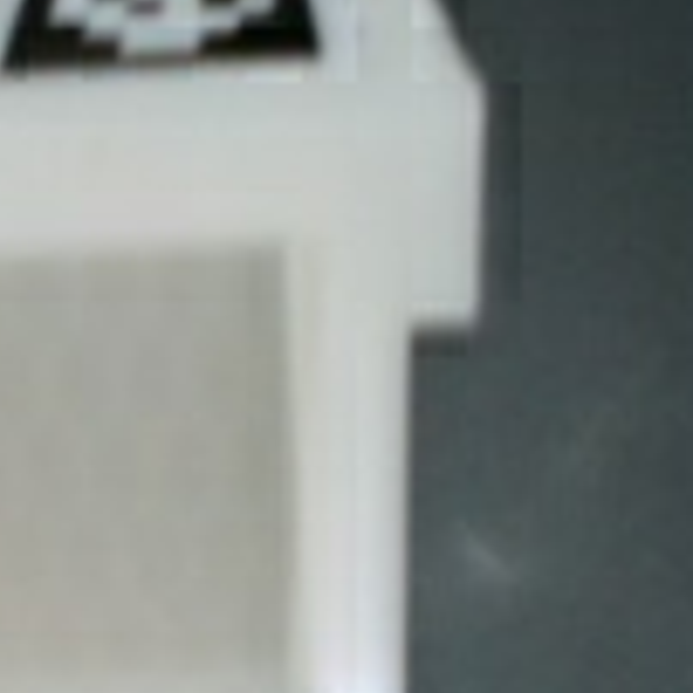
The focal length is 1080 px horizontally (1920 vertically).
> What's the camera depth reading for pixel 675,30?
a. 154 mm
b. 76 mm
a. 154 mm
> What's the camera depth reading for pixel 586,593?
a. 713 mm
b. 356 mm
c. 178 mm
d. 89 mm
c. 178 mm
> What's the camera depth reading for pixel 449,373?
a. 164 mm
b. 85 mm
a. 164 mm
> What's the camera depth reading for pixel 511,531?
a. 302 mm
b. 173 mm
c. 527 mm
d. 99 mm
b. 173 mm
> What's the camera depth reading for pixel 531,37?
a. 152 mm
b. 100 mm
a. 152 mm
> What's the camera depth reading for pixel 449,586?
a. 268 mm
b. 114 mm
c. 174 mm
c. 174 mm
